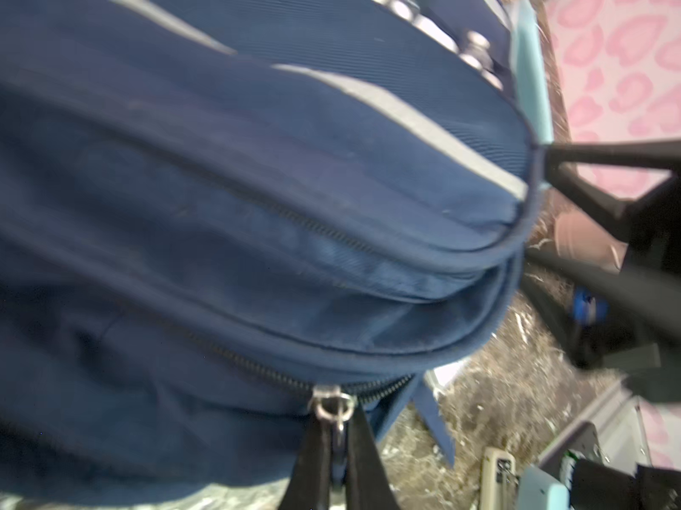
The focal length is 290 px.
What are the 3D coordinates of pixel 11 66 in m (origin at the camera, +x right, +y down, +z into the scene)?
(-0.077, -0.042, 0.065)

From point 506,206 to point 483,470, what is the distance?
1.106ft

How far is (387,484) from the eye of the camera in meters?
0.061

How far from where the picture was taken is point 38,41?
0.069 meters

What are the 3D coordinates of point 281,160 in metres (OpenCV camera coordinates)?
(-0.016, -0.024, 0.076)

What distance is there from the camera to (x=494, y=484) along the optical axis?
304mm

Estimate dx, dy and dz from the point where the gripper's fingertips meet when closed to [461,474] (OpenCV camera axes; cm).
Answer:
(12.7, 16.2, 20.3)

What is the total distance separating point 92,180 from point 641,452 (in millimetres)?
855

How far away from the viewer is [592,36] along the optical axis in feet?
1.854

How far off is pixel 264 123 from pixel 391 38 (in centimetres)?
7.4

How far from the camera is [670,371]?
0.113 meters

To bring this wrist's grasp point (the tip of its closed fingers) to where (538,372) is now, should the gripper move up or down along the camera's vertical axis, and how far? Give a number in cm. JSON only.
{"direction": "down", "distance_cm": 10.0}

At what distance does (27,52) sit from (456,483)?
39.7 centimetres

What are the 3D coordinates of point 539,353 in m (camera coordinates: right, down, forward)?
(0.281, 0.130, 0.406)

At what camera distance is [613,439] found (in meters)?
0.489

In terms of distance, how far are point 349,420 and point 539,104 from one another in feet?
1.299

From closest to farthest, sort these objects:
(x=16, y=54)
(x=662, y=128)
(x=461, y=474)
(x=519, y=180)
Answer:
(x=16, y=54) → (x=519, y=180) → (x=461, y=474) → (x=662, y=128)

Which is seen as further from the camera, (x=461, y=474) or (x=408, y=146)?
(x=461, y=474)

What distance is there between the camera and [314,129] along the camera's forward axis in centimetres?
8.6

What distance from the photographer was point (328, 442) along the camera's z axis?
0.074m

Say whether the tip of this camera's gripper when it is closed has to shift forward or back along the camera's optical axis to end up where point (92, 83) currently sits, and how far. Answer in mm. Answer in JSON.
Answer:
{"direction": "back", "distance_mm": 25}

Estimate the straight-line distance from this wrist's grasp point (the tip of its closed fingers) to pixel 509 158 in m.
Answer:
0.104

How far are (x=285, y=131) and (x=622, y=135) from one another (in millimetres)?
742

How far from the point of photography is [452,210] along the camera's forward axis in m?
0.090

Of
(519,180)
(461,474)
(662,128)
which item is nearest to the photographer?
(519,180)

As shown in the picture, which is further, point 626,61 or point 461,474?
point 626,61

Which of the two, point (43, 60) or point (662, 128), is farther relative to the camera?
point (662, 128)
